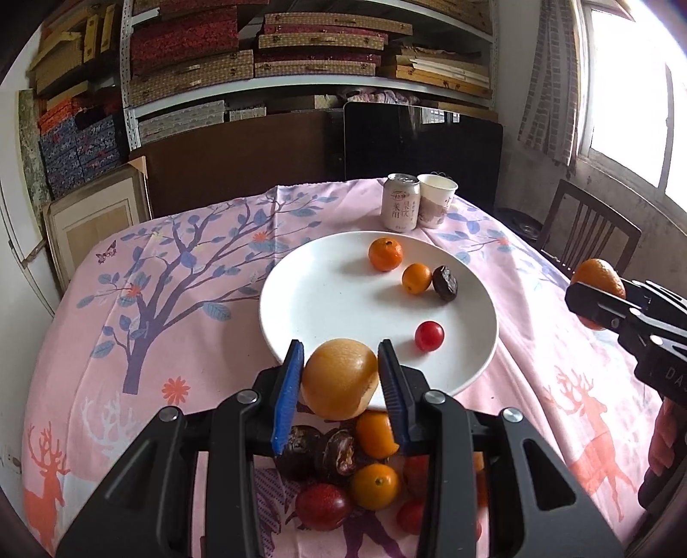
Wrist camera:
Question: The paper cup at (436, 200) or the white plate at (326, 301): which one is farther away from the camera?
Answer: The paper cup

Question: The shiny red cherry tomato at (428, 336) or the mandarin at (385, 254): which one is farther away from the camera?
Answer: The mandarin

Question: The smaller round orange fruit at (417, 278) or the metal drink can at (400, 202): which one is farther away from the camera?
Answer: The metal drink can

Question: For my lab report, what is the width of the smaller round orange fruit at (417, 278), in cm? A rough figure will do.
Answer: Approximately 4 centimetres

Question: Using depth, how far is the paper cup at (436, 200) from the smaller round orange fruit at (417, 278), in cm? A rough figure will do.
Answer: Approximately 19 centimetres

